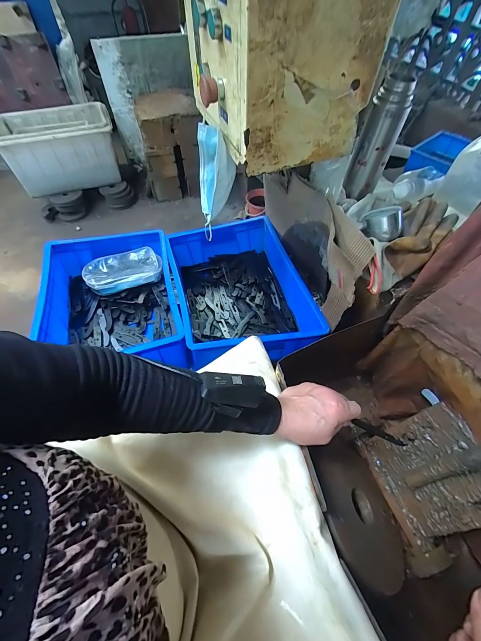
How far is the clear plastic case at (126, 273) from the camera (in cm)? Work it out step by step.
Endpoints: (84, 282), (161, 260)
Actual span ≈ 22.0 cm
Apparent span = sqrt((161 - 84)^2 + (282 - 260)^2) = 80 px
Focal length ≈ 280 px
Depth = focal length * actual span / apparent span = 280 * 22.0 / 80 = 77.0 cm
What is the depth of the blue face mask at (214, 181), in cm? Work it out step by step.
Endpoints: (203, 122), (209, 241)
Actual span ≈ 22.9 cm
Apparent span = sqrt((209 - 203)^2 + (241 - 122)^2) = 119 px
Depth = focal length * actual span / apparent span = 280 * 22.9 / 119 = 53.9 cm
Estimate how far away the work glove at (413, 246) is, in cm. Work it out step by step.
Endpoints: (369, 291), (455, 213)
Actual span ≈ 20.1 cm
Apparent span = sqrt((455 - 369)^2 + (291 - 213)^2) = 116 px
Depth = focal length * actual span / apparent span = 280 * 20.1 / 116 = 48.5 cm
